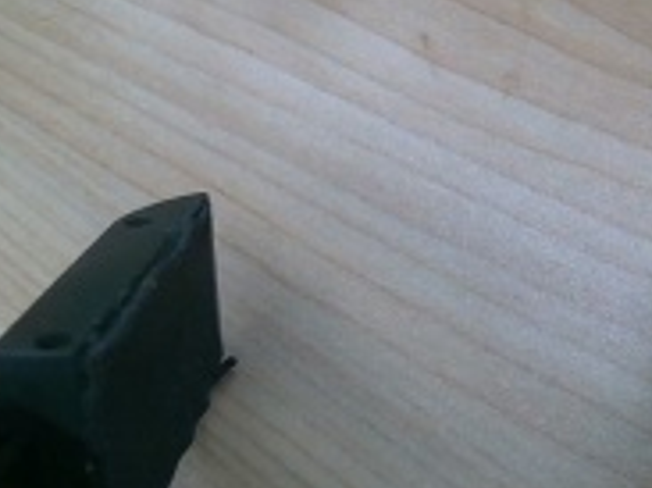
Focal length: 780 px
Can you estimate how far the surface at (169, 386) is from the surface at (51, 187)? I'd say 5.7cm.
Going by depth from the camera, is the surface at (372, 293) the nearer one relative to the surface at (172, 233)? Nope.
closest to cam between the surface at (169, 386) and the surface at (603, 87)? Looks like the surface at (169, 386).
